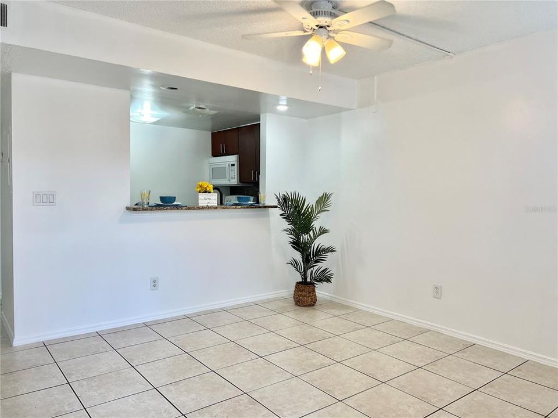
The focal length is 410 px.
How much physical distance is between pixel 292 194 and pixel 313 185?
273 millimetres

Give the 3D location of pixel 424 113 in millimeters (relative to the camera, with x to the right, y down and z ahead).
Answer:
(1261, -828, 3541)

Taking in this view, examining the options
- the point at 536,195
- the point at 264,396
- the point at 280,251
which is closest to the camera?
the point at 264,396

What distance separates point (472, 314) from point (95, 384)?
275cm

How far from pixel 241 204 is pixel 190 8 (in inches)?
81.8

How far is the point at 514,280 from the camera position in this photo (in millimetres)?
2979

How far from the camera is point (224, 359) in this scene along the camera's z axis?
2822 mm

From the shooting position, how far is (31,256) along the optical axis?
3.09 metres

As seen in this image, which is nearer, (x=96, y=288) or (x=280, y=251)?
(x=96, y=288)

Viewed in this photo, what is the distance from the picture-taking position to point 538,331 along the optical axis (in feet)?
9.36

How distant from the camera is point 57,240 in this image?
10.5 feet

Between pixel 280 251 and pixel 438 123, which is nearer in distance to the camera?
pixel 438 123

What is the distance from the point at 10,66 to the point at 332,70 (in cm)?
256

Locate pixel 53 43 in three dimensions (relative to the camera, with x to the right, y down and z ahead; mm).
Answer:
(-1415, -1039, 2561)

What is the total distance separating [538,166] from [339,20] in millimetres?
1743

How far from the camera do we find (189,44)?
3066 mm

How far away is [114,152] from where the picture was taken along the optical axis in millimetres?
3439

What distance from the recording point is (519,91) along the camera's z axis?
9.65ft

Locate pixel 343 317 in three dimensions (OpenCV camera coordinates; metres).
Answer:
(0.60, 1.02, 3.85)

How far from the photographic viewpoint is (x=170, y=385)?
2.44m

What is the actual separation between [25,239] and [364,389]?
2.63m

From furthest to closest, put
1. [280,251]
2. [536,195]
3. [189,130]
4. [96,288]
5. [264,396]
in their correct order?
[189,130], [280,251], [96,288], [536,195], [264,396]
